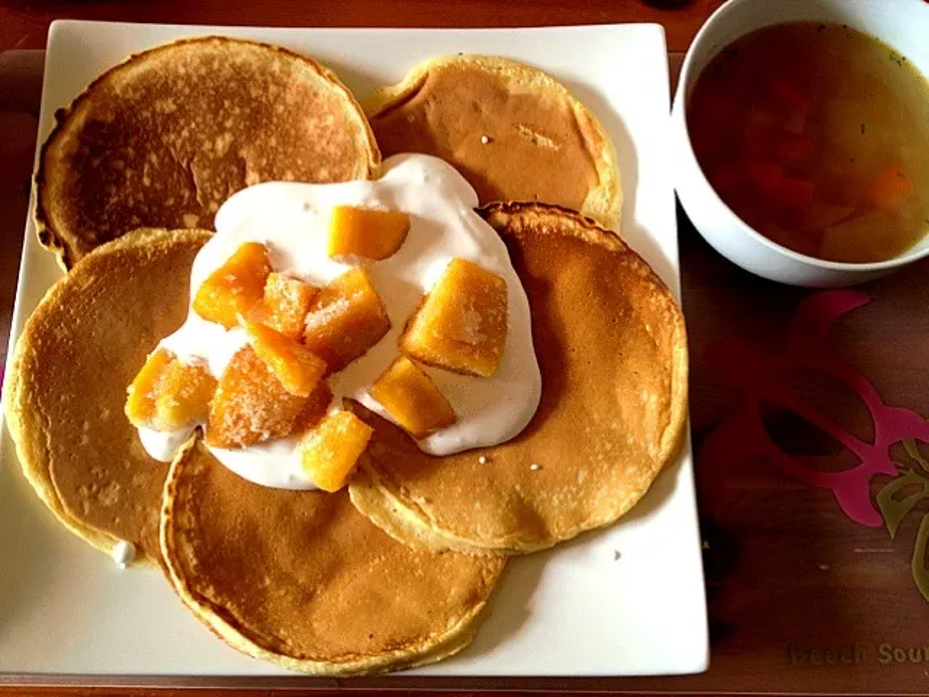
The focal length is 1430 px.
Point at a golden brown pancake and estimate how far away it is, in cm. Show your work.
Location: (575, 413)
Endpoints: (453, 546), (648, 267)
Apparent size = √((648 − 453)² + (546 − 267)²) = 340 px
Real size ≈ 12.2 cm
Distance from the camera = focal length × real size / apparent size = 1430 × 12.2 / 340 = 51.3 cm
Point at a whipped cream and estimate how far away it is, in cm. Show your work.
Location: (395, 288)
Endpoints: (192, 291), (526, 305)
Apparent size = √((526 − 192)² + (305 − 291)²) = 334 px
Real size ≈ 11.9 cm
Distance from the camera = focal length × real size / apparent size = 1430 × 11.9 / 334 = 50.9 cm
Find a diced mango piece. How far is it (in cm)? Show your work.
Location: (460, 321)
Endpoints: (440, 366), (485, 269)
Apparent size = √((485 − 440)² + (366 − 269)²) = 107 px
Real size ≈ 3.7 cm
Distance from the camera = focal length × real size / apparent size = 1430 × 3.7 / 107 = 49.4 cm
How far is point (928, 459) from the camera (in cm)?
55.6
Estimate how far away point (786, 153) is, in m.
0.537
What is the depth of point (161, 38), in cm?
55.1
